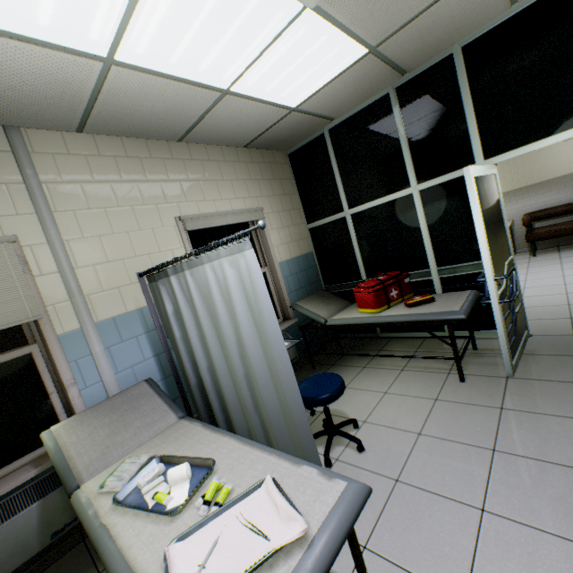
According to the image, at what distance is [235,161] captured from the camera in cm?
393

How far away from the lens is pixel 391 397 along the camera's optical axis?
2.94m

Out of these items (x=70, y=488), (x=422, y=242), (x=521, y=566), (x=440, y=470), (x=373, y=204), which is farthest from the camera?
(x=373, y=204)

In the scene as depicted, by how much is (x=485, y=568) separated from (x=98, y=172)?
390 centimetres

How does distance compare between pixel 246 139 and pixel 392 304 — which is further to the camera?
pixel 246 139

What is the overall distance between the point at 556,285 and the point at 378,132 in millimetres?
3778

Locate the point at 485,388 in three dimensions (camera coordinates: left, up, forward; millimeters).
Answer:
(-1844, -941, 2652)

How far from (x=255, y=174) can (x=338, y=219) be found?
143 centimetres

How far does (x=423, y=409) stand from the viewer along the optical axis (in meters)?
2.61

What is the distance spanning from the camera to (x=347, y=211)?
14.1 ft

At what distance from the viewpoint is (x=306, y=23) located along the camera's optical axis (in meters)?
2.12

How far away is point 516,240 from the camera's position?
733 centimetres

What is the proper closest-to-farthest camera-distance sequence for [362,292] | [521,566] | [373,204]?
[521,566] < [362,292] < [373,204]

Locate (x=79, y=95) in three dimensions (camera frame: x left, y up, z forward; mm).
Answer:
(1564, 1443, 2162)

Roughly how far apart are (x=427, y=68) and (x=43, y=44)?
3.54 m

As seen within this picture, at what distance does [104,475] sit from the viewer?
1761 millimetres

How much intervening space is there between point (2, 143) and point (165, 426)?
100 inches

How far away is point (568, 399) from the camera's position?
2.24 m

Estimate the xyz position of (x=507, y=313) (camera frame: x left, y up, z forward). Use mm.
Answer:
(-2154, -267, 2797)

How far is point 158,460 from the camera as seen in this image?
171 cm

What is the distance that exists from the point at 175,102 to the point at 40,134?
1160mm

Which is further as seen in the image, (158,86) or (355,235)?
(355,235)

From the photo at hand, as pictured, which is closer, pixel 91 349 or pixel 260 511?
pixel 260 511
